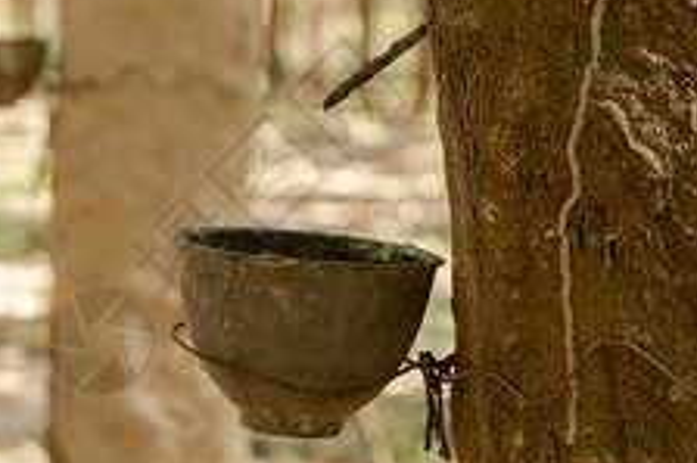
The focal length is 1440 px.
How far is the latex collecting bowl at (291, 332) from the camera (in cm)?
140.4
